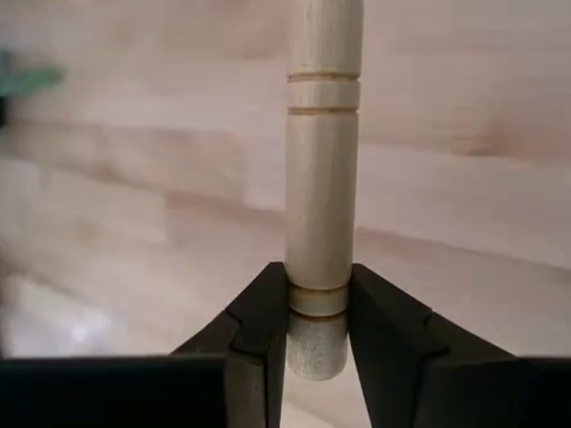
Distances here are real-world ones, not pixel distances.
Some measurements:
Point column 375, row 338 lies at a distance from point column 155, row 309 of about 298 millimetres.
Point column 382, row 69 lies at a distance from point column 368, row 397 of about 167 millimetres.
Point column 124, row 296 lies at a distance from point column 38, row 256 of about 154 millimetres.
